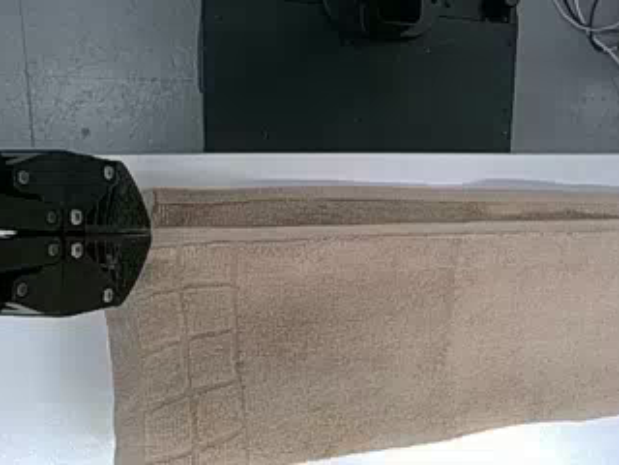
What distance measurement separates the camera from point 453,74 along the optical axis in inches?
30.83

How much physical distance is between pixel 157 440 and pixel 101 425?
34 mm

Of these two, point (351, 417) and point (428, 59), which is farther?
point (428, 59)

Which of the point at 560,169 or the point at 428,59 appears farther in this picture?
the point at 428,59

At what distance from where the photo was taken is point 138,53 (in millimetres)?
912

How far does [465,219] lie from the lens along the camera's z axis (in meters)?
0.292

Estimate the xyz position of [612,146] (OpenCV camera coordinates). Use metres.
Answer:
(0.933, -0.266, 1.328)

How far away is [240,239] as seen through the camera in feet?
0.817

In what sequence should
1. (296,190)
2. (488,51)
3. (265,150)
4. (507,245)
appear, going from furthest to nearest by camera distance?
(488,51)
(265,150)
(507,245)
(296,190)

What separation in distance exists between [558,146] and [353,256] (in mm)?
1260

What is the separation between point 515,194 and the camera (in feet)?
0.993

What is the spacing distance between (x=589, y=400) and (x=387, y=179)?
0.816 feet

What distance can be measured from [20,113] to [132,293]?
85.6 cm

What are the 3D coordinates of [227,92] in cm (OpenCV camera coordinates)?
(-13.5, -22.9, 67.9)

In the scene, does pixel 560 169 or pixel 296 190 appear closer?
pixel 296 190

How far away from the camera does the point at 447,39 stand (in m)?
0.773

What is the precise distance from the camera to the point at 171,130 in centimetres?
95.2

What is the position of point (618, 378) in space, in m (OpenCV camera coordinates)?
(0.248, 0.118, 0.348)

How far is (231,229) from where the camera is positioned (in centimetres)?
24.8

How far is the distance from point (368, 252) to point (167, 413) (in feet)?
0.520

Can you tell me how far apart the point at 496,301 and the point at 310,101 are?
0.508 m

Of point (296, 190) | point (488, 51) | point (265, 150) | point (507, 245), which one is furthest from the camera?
point (488, 51)

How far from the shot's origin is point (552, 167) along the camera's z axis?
31.0 cm
